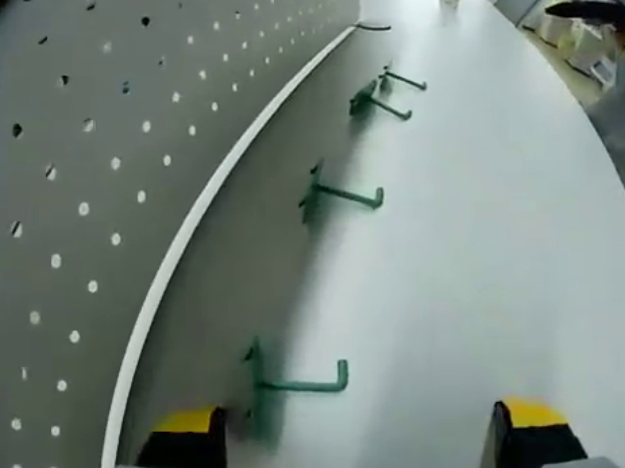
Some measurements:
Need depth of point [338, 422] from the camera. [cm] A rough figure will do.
Approximately 11 cm.
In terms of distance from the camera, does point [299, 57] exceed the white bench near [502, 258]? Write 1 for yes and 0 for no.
1
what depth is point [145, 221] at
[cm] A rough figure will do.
Approximately 14 cm.
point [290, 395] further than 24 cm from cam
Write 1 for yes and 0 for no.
0
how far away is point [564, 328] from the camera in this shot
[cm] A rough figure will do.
Approximately 11 cm.
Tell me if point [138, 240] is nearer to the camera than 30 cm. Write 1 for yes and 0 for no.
1
